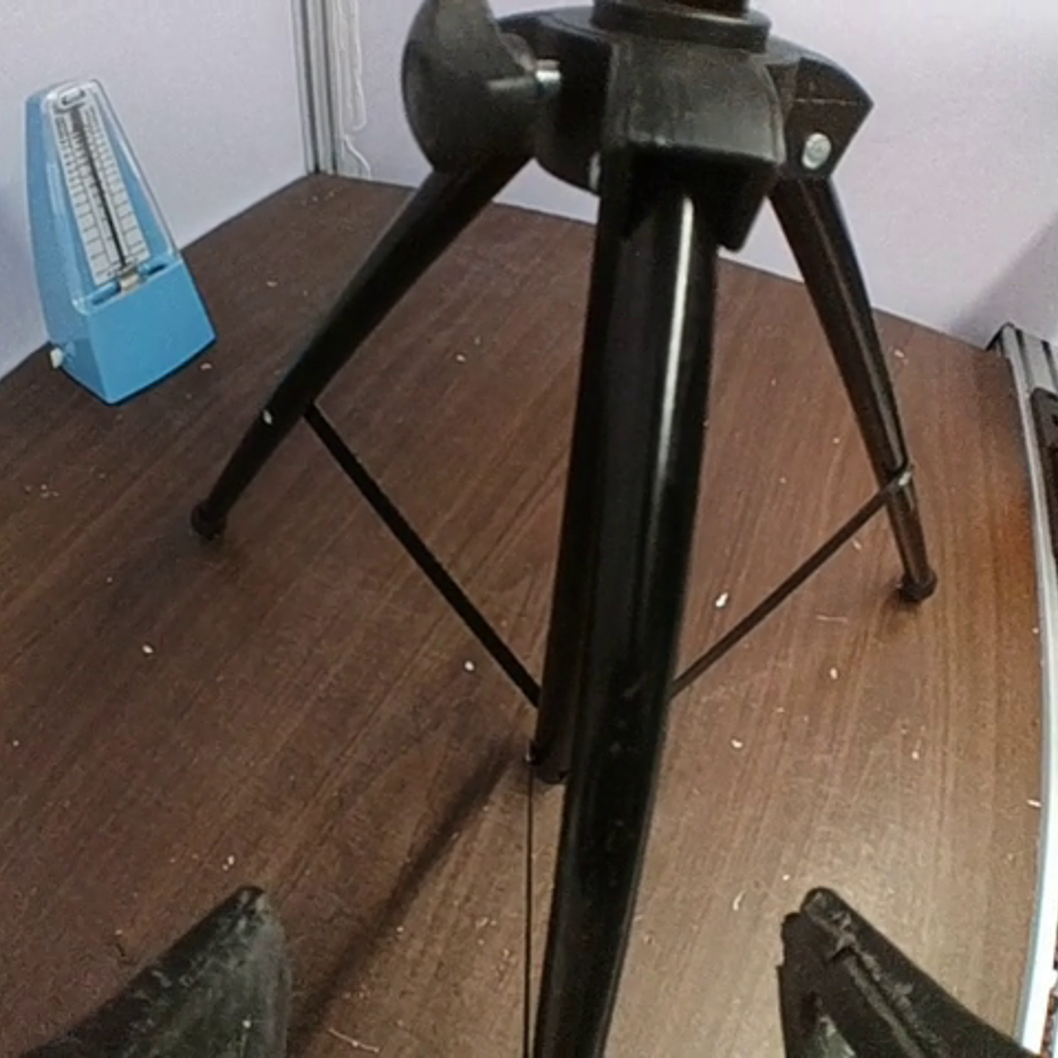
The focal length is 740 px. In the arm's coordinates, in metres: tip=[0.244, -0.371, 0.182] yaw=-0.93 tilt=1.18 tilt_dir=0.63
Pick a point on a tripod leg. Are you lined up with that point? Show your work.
Tripod leg: pixel (807, 208)
Going straight down, the gripper lands at: (529, 960)
Gap right in the picture ~ 0.051 m
Gap up in the picture ~ 0.113 m
Picture right, in the arm's axes = (cos(yaw), sin(yaw)) = (cos(-0.93), sin(-0.93)) = (0.598, -0.802)
Picture up, in the arm's axes = (-sin(yaw), cos(yaw)) = (0.802, 0.598)
Move = gap right * picture right + gap up * picture up = 0.051 * (0.598, -0.802) + 0.113 * (0.802, 0.598) = (0.121, 0.027) m
Target = tip + move = (0.244, -0.371) + (0.121, 0.027) = (0.365, -0.344) m
Length of the move = sqrt(0.121**2 + 0.027**2) = 0.124 m
Lined up (within 0.02 m)? 0.124 >= 0.02, so no
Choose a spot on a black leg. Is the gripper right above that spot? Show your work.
Black leg: pixel (651, 298)
Going straight down, the gripper lands at: (529, 960)
Gap right in the picture ~ 0.012 m
Gap up in the picture ~ 0.057 m
Picture right, in the arm's axes = (cos(yaw), sin(yaw)) = (cos(-0.93), sin(-0.93)) = (0.598, -0.802)
Picture up, in the arm's axes = (-sin(yaw), cos(yaw)) = (0.802, 0.598)
Move = gap right * picture right + gap up * picture up = 0.012 * (0.598, -0.802) + 0.057 * (0.802, 0.598) = (0.053, 0.024) m
Target = tip + move = (0.244, -0.371) + (0.053, 0.024) = (0.297, -0.347) m
Length of the move = sqrt(0.053**2 + 0.024**2) = 0.058 m
Lined up (within 0.02 m)? 0.058 >= 0.02, so no
